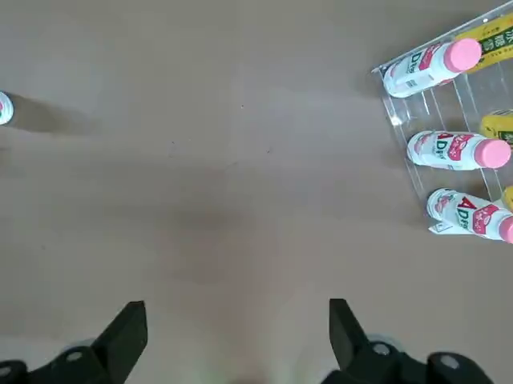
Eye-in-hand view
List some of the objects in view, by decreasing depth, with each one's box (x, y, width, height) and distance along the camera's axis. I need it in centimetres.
clear plastic bin: [372, 1, 141, 205]; 59.4 cm
white round container: [0, 92, 14, 33]; 57.4 cm
white round container: [407, 131, 104, 39]; 49.3 cm
white round container: [426, 189, 87, 53]; 48.5 cm
white round container: [383, 38, 99, 60]; 42.4 cm
white bottle pink cap: [474, 139, 37, 30]; 42.0 cm
white bottle pink cap: [443, 38, 39, 35]; 39.8 cm

